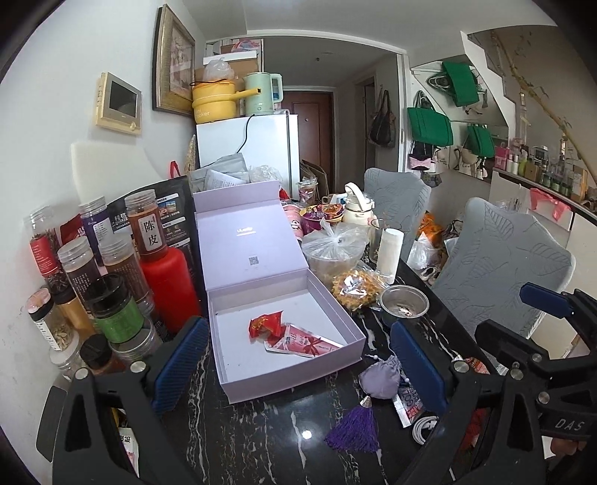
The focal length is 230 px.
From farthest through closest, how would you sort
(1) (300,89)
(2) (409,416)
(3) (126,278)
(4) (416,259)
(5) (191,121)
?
1. (1) (300,89)
2. (4) (416,259)
3. (5) (191,121)
4. (3) (126,278)
5. (2) (409,416)

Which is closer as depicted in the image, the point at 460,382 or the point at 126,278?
the point at 460,382

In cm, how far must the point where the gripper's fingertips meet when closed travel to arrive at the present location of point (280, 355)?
26.2

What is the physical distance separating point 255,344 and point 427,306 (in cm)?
31.7

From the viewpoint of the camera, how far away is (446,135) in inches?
58.52

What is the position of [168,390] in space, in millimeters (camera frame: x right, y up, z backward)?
(-49, -53, -65)

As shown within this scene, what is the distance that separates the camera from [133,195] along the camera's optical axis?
0.31 meters

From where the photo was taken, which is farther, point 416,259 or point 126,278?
point 416,259

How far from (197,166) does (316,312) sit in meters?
0.98

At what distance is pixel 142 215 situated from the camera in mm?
306

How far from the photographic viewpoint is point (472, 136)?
1.58 m

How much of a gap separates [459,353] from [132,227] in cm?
61.8

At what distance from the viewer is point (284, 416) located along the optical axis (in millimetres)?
258

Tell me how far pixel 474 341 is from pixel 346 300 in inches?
11.42

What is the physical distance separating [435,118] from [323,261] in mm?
1906

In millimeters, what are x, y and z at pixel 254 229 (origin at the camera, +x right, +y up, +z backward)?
(-100, 54, -529)

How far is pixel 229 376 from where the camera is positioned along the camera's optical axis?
0.31 metres

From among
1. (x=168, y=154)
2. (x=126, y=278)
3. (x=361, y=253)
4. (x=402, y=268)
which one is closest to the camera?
(x=126, y=278)

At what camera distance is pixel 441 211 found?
2029mm

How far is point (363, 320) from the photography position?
1.388 ft

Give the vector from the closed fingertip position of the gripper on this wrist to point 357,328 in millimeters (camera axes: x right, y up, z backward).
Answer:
(94, -83, -204)

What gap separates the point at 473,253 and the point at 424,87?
1907 millimetres

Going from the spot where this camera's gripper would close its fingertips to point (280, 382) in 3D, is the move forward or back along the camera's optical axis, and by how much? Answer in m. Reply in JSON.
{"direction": "forward", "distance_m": 0.156}

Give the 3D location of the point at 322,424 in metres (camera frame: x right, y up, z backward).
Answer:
(0.035, -0.232, -0.244)

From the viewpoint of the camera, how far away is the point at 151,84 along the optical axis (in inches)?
21.05

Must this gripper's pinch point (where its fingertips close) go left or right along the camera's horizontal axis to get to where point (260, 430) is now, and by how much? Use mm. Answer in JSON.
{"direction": "left", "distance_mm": 49}
